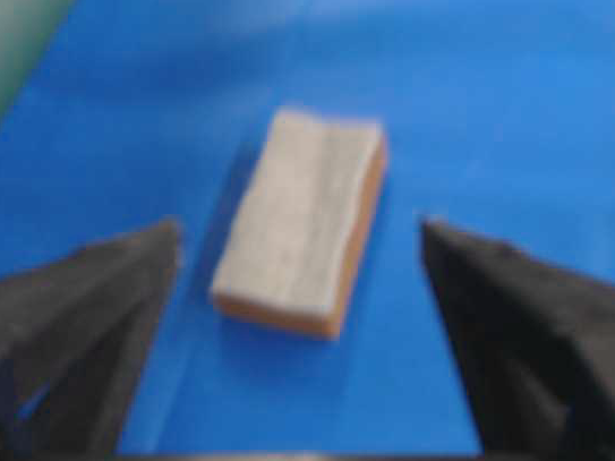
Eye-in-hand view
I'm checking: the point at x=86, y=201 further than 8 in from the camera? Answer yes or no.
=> yes
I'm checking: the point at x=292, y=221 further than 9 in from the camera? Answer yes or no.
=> yes
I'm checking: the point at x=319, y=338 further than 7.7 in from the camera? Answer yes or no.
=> yes
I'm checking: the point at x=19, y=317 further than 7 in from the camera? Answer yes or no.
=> no
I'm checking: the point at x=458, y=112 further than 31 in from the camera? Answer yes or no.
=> no
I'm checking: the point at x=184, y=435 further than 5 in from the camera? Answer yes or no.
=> yes
